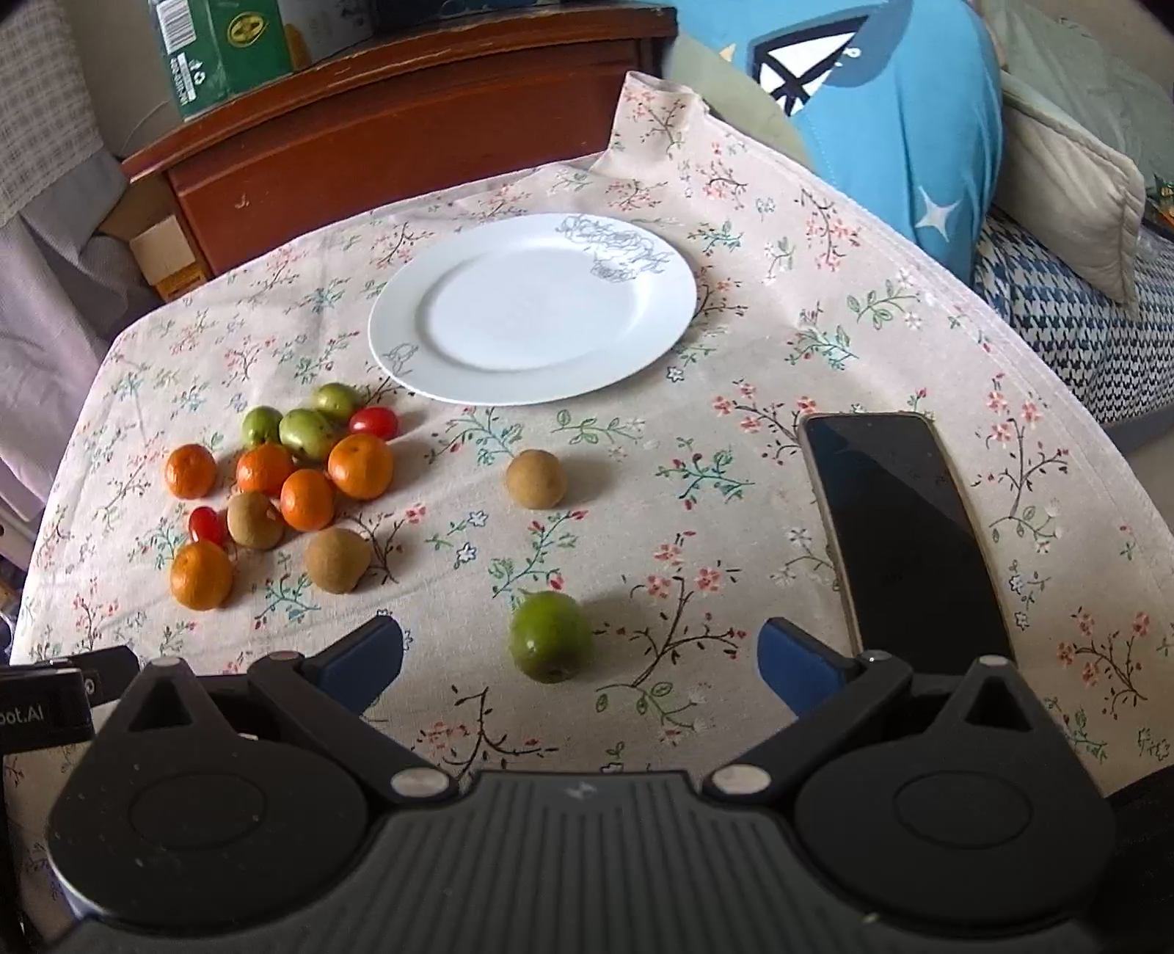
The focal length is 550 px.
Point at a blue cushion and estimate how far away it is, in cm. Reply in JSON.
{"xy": [880, 95], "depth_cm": 17.9}
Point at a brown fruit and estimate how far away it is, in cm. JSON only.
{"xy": [536, 478], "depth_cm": 22.9}
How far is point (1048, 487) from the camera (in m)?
0.189
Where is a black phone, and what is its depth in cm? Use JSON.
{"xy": [903, 528], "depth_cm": 21.1}
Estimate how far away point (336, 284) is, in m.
0.381
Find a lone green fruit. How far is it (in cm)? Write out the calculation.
Position in the image: (550, 635)
Edge pixels: (549, 591), (549, 683)
Size in pixels = 683 − 591 = 92 px
Real size ≈ 3.3 cm
Depth = focal length × real size ÷ size in pixels = 550 × 3.3 ÷ 92 = 19.7 cm
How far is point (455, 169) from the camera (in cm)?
42.1
